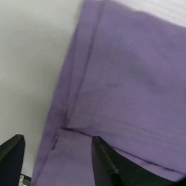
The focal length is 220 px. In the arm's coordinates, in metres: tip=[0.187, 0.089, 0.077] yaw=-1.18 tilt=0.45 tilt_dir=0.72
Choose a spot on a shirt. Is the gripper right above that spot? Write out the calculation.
Shirt: at (158, 91)
Going straight down, the gripper lands at: (71, 99)
Gap right in the picture ~ 0.079 m
Gap up in the picture ~ 0.014 m
Picture right, in the arm's axes = (cos(yaw), sin(yaw)) = (cos(-1.18), sin(-1.18)) = (0.381, -0.925)
Picture up, in the arm's axes = (-sin(yaw), cos(yaw)) = (0.925, 0.381)
Move = gap right * picture right + gap up * picture up = 0.079 * (0.381, -0.925) + 0.014 * (0.925, 0.381) = (0.043, -0.068) m
New position = tip + move = (0.187, 0.089) + (0.043, -0.068) = (0.230, 0.021) m
Distance to move = sqrt(0.043**2 + (-0.068)**2) = 0.080 m
Lined up (within 0.02 m)? 0.080 >= 0.02, so no
